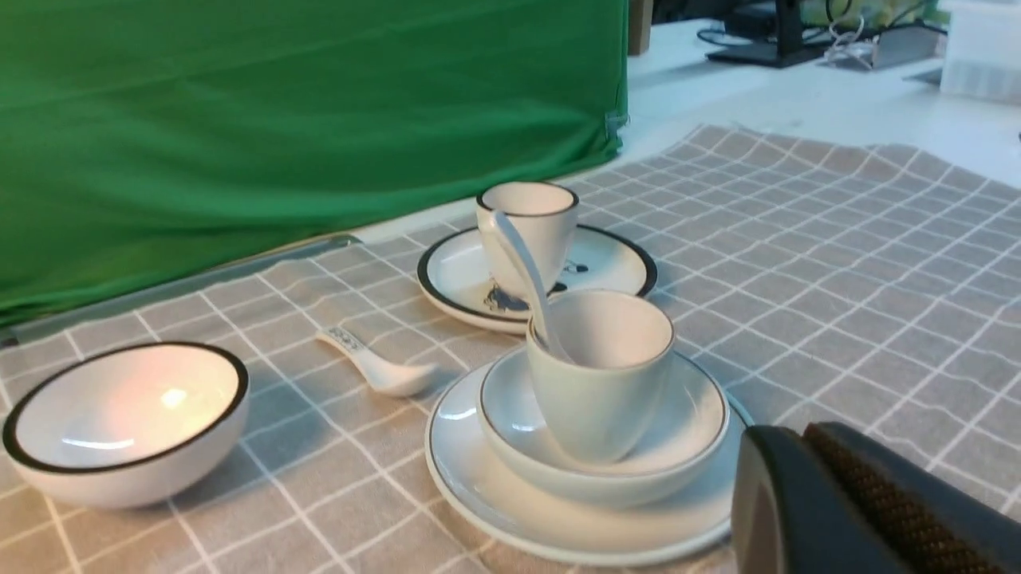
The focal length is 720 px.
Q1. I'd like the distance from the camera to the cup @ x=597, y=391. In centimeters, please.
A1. 34 centimeters.

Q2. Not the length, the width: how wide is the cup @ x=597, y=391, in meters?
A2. 0.07 meters.

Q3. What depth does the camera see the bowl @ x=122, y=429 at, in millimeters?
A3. 395 millimeters.

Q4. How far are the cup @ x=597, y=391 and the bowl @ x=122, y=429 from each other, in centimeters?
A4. 26 centimeters.

